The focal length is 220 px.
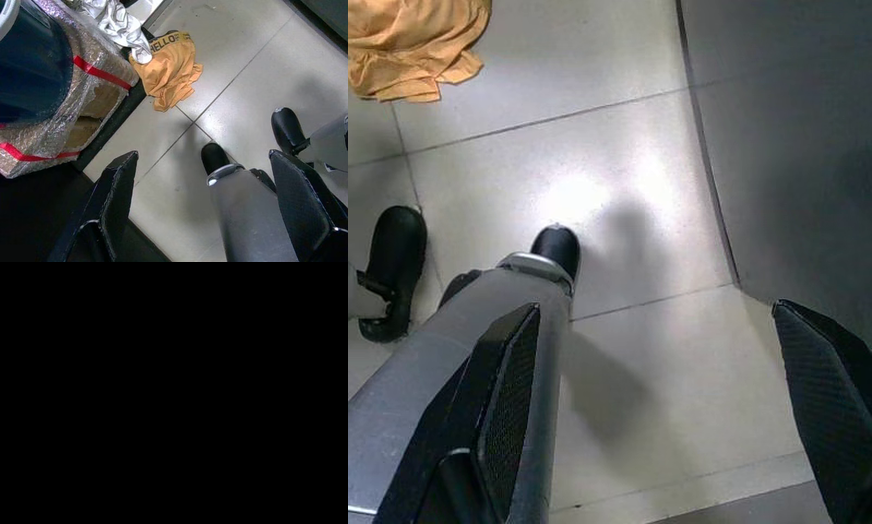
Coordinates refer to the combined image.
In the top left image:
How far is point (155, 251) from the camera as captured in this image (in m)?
0.646

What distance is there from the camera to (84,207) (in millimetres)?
70

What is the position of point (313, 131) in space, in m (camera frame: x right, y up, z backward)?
(0.386, 0.008, -0.606)

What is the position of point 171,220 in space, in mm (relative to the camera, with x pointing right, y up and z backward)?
(-12, -259, -658)

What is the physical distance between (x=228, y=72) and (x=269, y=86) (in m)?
0.119

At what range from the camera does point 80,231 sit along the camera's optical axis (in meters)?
0.063

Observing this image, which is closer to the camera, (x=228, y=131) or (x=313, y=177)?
(x=313, y=177)

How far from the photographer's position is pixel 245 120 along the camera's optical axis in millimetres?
624

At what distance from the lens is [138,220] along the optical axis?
66.5cm

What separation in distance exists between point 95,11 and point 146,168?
435 mm

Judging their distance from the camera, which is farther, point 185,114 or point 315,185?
point 185,114

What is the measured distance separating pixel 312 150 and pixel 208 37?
401 mm

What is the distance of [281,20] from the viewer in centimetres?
59.7

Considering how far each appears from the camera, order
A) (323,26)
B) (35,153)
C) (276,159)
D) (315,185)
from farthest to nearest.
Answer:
(323,26), (35,153), (276,159), (315,185)

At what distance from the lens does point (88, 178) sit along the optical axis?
663 mm

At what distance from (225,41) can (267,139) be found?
30.0 cm

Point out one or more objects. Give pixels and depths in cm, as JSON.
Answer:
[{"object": "orange garment", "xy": [166, 68], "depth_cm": 57.5}, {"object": "silver-wrapped box", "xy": [65, 103], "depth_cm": 40.5}]

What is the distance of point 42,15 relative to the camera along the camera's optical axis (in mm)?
339
